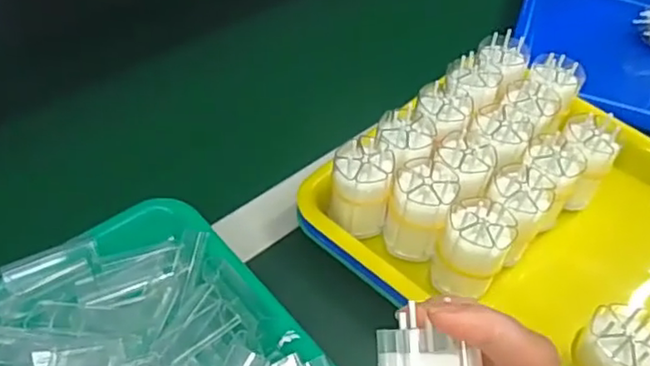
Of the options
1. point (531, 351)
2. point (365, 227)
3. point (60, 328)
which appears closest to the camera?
point (531, 351)

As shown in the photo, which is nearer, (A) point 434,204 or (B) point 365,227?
(A) point 434,204

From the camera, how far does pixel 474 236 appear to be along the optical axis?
372 millimetres

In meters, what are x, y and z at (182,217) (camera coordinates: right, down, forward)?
(-0.094, 0.023, 0.414)

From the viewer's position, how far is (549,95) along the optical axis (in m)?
0.46

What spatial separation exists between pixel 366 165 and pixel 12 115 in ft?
2.11

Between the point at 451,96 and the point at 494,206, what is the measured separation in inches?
3.88

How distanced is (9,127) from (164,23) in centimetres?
27.7

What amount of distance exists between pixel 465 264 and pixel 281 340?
0.12m

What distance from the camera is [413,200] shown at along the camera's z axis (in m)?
0.38

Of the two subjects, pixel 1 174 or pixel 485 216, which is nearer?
pixel 485 216

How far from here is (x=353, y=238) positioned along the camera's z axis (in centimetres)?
40.4

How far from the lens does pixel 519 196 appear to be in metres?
0.39

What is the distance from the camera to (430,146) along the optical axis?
1.366 feet

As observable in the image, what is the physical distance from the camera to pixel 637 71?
662 mm

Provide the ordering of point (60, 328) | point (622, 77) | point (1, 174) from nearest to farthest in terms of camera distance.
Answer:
point (60, 328), point (622, 77), point (1, 174)

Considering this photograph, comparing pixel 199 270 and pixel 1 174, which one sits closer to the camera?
pixel 199 270

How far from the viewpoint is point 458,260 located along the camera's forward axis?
37.6 centimetres

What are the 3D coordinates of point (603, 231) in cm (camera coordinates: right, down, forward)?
(20.1, 3.5, 45.3)

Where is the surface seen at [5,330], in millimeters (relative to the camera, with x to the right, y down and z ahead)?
(-179, 83, 353)

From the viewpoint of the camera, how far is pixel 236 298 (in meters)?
0.39

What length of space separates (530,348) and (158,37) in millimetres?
874

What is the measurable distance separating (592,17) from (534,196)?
35.5cm
